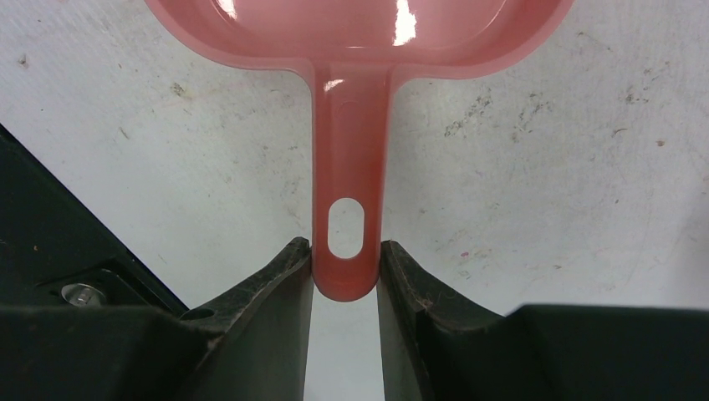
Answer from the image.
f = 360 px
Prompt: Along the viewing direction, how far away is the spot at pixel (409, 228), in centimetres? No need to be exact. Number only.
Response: 24

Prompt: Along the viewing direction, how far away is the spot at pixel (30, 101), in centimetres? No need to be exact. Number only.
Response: 18

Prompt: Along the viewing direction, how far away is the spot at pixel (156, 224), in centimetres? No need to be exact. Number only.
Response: 23

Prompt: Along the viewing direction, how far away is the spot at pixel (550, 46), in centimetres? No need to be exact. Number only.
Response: 17

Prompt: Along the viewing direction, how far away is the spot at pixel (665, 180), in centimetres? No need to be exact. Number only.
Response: 22

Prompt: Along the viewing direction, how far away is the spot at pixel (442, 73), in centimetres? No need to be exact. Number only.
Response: 11

